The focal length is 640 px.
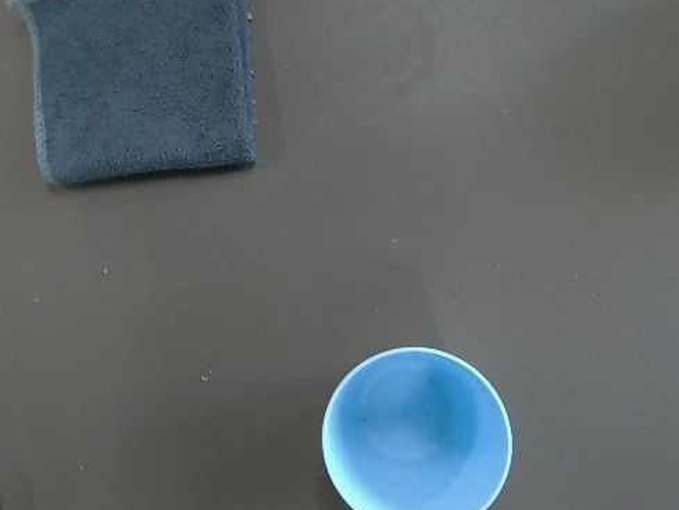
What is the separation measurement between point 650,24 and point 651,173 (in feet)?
0.27

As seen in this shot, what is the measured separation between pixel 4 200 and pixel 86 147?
2.49 inches

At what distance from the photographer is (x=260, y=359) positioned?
1.162 ft

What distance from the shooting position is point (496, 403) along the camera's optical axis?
0.27 m

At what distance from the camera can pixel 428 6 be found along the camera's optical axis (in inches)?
14.45

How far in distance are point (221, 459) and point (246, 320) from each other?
0.08 metres

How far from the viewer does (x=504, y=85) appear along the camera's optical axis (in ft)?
1.18

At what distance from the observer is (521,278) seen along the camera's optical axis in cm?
34.9

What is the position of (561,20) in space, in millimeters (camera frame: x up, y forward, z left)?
(129, 361, -122)

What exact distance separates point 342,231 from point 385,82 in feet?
0.29

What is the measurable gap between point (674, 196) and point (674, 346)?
79mm

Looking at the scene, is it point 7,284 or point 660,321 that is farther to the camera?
point 7,284

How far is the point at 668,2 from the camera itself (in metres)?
0.36

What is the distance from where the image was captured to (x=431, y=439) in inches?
13.50

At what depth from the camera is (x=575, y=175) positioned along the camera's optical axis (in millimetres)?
352

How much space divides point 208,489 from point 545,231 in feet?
0.76

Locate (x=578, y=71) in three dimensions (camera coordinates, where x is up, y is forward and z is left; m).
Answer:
(0.100, 0.358, -0.130)

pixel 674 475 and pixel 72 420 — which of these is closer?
pixel 674 475

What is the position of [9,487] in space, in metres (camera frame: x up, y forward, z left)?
(-0.133, 0.356, 0.189)

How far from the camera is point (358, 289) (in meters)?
0.35
